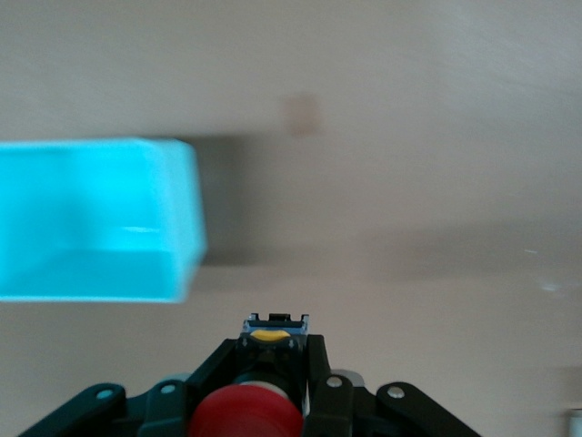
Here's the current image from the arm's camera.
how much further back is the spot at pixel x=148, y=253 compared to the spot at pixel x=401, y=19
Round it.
7 cm farther.
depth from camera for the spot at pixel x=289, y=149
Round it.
Estimated at 27 cm.
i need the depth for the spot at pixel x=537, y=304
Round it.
30 cm, roughly.
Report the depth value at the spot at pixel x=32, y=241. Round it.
It's roughly 28 cm from the lens.
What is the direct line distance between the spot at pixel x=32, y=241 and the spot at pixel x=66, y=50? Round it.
Roughly 15 cm in a straight line.
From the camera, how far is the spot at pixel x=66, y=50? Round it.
I'd say 26 cm.
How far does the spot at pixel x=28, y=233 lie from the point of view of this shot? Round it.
I'd estimate 27 cm.
